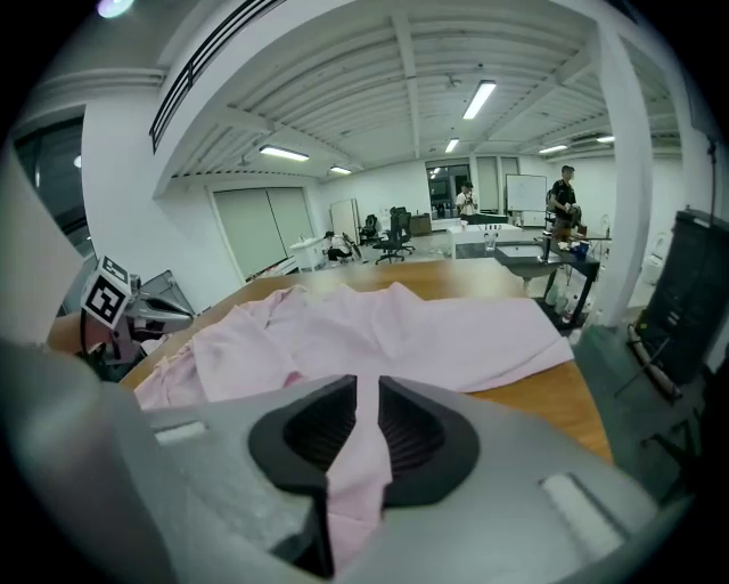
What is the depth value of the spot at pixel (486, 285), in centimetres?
The depth is 31.3 centimetres.

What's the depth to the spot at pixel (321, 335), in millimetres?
About 269 millimetres.

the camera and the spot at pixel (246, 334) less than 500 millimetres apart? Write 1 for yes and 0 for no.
1

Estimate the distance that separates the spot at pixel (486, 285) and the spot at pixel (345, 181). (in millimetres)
approx 6003 millimetres

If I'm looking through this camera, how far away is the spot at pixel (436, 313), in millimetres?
The camera is 268 millimetres from the spot at pixel (436, 313).

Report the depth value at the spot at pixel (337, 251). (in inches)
It's roughly 169.0 inches from the lens.

